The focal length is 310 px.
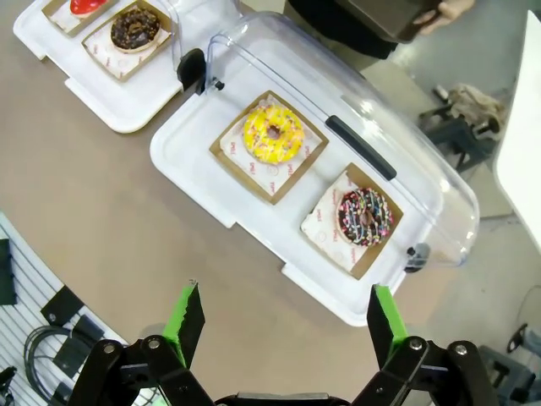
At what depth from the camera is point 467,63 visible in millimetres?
1715

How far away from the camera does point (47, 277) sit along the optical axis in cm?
52.2

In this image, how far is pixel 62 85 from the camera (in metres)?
0.43

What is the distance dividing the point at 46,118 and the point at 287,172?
1.443 feet

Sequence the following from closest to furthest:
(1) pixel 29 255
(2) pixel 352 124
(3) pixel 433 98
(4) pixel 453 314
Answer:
(2) pixel 352 124, (1) pixel 29 255, (4) pixel 453 314, (3) pixel 433 98

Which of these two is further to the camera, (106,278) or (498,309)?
(498,309)

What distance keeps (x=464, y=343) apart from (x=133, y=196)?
1.507 ft

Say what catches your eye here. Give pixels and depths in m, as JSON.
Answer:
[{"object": "yellow sprinkled donut", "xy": [272, 134], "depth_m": 0.467}]

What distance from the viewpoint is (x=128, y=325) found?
1.377 feet

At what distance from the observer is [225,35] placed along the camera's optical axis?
305 millimetres

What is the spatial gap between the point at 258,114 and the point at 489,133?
128.1 centimetres

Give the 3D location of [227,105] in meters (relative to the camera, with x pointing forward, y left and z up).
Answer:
(0.478, 0.071, 0.172)

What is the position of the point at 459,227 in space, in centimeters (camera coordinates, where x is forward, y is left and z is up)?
(34.9, -24.6, -2.3)

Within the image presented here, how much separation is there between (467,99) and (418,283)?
1165 mm

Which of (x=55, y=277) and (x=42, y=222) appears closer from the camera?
(x=42, y=222)

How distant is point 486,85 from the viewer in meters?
1.73

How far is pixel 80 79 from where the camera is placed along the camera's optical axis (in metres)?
0.42

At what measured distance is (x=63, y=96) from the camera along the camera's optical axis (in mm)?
428
